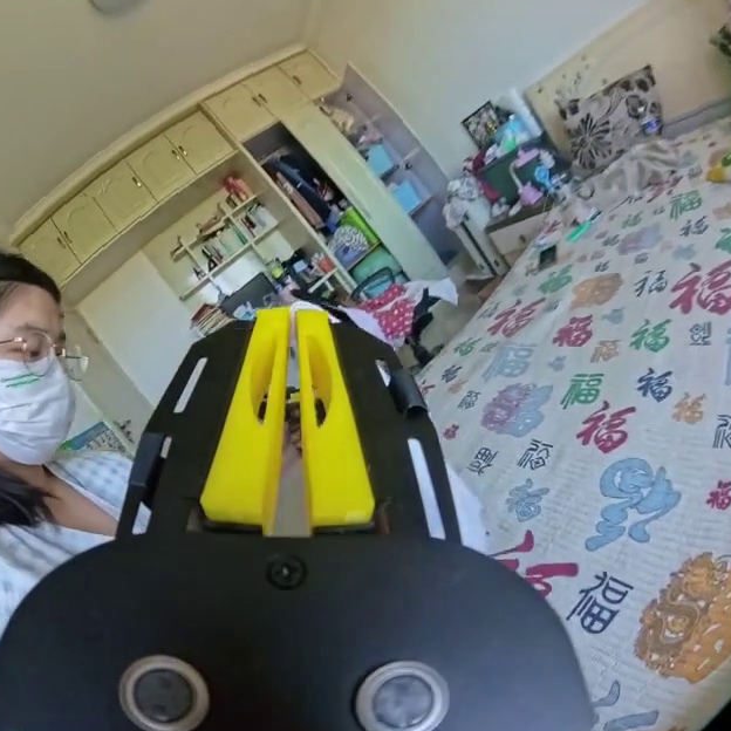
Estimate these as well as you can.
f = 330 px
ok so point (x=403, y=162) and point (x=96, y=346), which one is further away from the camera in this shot point (x=403, y=162)
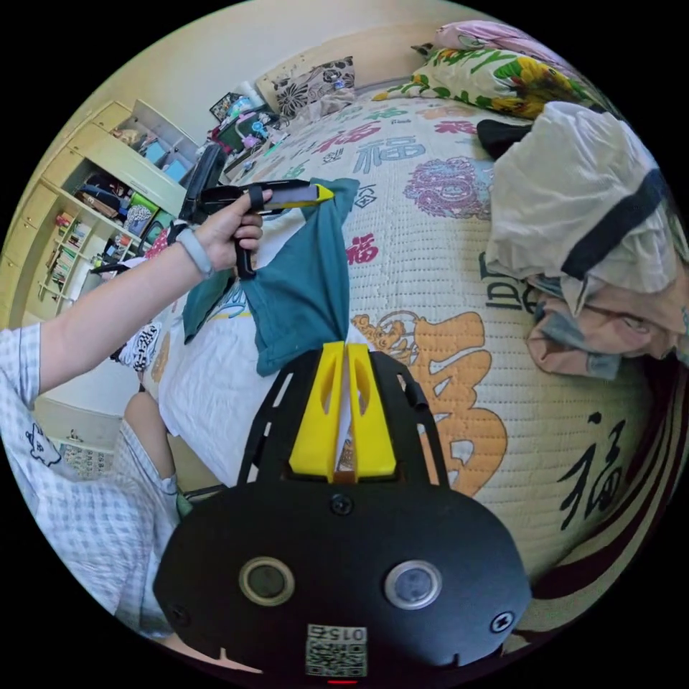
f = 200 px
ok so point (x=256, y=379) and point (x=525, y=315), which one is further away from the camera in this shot point (x=256, y=379)
